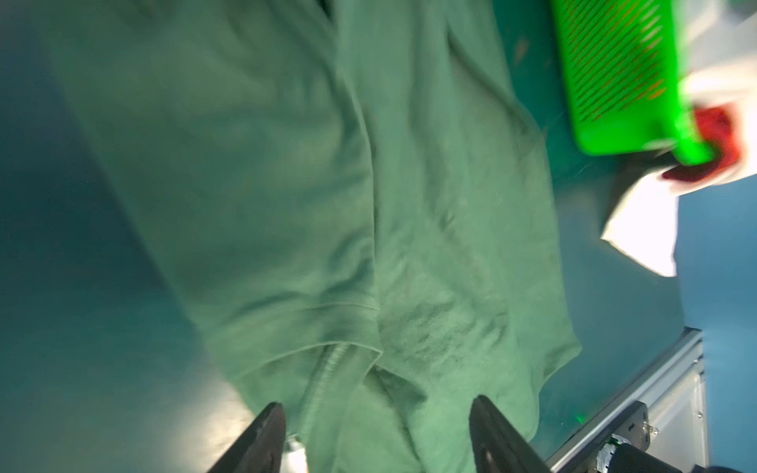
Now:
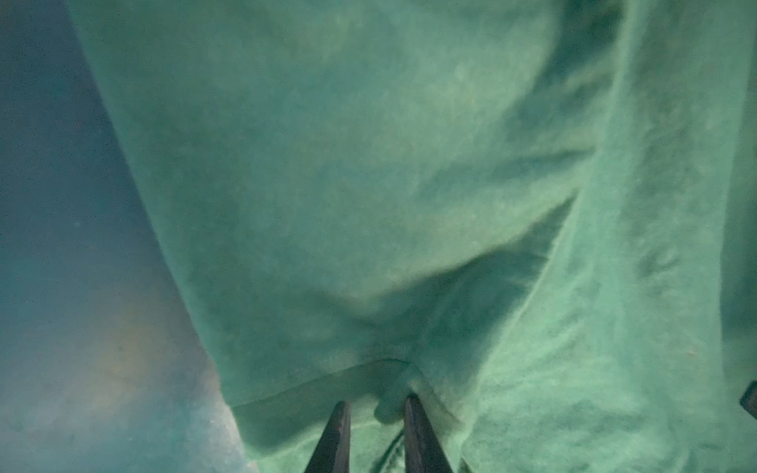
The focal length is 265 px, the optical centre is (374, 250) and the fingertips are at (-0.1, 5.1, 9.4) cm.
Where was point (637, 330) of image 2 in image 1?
[448, 259]
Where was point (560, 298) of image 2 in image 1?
[390, 246]
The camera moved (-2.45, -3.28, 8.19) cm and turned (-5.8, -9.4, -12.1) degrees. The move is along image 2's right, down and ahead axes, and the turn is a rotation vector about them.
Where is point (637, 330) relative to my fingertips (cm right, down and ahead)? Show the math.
Match in image 1: (448, 259)
Lens distortion: small
Corrected for the turn = (448, 259) rotated by (5.8, 9.4, 12.1) degrees = (496, 253)
Disparity in x = 496 − 637 = -141 px
Pixels from centre = 496 − 374 = 122 px
Depth = (focal length × move right − pixels from centre × move ahead) ÷ disparity = (265 × (-2.45) − 122 × 8.19) ÷ (-141) = (-649.25 − 999.18) ÷ (-141) = -1648.43 ÷ (-141) = 11.7 cm
Right of the camera ≈ 11.6 cm
Down from the camera ≈ 3.3 cm
From the fingertips = (right, down, depth) − fingertips = (11.6, 3.3, 11.7) − (-0.1, 5.1, 9.4) = (11.7, -1.8, 2.3) cm
Would the fingertips close on that exact spot? no
